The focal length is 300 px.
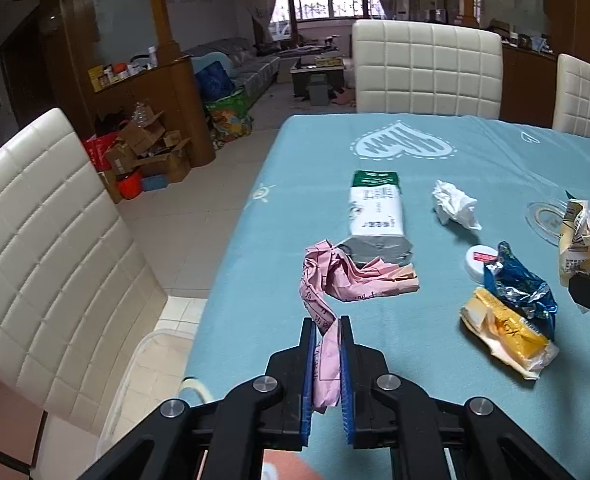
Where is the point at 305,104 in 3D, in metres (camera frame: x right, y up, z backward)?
(0.093, 1.460, -3.014)

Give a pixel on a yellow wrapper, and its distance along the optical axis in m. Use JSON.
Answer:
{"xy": [507, 333], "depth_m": 0.167}

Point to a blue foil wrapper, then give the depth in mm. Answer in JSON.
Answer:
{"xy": [517, 287], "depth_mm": 198}

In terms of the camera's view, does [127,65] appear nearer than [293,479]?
No

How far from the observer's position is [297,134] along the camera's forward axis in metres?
0.508

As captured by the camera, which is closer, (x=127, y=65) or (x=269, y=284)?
(x=269, y=284)

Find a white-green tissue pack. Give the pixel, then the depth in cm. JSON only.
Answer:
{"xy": [376, 214], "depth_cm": 24.8}

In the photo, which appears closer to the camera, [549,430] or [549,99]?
[549,430]

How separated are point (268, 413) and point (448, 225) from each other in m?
0.281

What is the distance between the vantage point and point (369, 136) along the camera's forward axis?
0.463m

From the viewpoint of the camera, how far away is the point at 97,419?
0.399 meters

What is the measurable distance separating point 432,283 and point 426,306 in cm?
2.6

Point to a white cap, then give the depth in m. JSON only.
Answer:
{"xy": [478, 260], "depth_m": 0.228}

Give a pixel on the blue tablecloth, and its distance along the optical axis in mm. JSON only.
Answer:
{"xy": [435, 362], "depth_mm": 183}

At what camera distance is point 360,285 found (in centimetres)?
12.7

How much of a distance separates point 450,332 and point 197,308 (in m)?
0.572

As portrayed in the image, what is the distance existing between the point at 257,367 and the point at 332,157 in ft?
1.031

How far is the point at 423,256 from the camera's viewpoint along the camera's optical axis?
25.9cm

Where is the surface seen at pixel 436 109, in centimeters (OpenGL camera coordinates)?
(35.0, 33.8, -65.1)

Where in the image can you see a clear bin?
(140, 372)

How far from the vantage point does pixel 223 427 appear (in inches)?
2.30

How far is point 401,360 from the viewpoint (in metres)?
0.190

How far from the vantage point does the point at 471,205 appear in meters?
0.249
